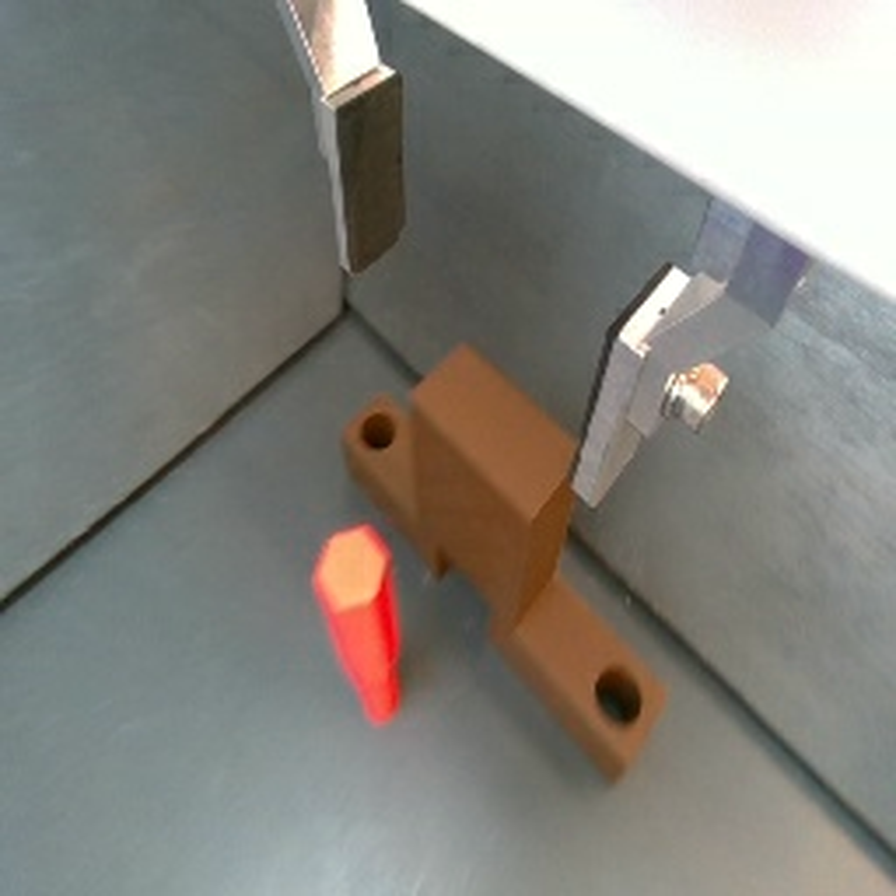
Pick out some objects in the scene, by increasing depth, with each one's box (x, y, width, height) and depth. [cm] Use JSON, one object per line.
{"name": "red hexagonal bolt", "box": [312, 525, 87, 199], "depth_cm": 17.1}
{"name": "brown bracket block", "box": [343, 346, 322, 431], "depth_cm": 19.7}

